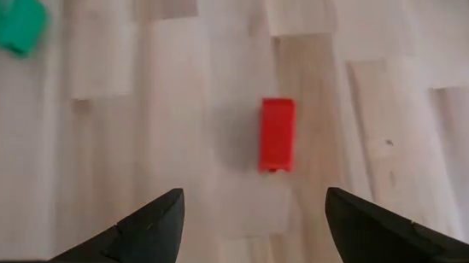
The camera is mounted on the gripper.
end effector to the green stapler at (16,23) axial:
3.1 inches
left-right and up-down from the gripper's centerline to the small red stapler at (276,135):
right 0.5 inches, up 0.5 inches
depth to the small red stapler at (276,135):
5.6 inches
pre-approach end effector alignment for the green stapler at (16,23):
left 5.4 inches, up 2.7 inches
